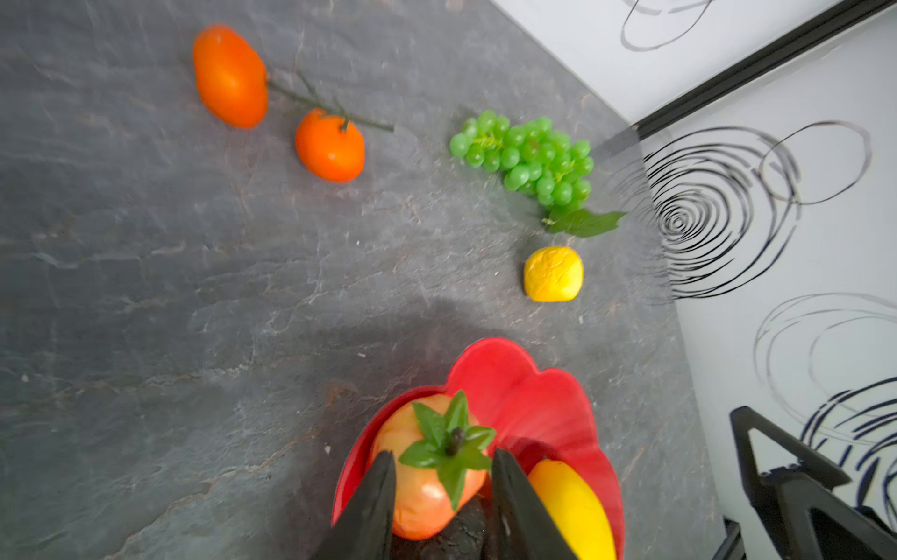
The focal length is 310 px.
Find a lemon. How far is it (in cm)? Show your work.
Pixel: (552, 271)
Edge pixels: (524, 274), (583, 274)
Size in pixels = 583 - 524 = 59 px
Physical size ≈ 5.3 cm
Depth = focal length * physical size / size in pixels = 310 * 5.3 / 59 = 27.8 cm
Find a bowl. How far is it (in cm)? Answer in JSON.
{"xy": [530, 403], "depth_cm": 24.9}
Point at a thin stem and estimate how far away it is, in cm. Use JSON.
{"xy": [288, 92], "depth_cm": 21.1}
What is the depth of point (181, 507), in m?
0.140
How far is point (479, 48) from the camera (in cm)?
36.4
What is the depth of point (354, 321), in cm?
20.6
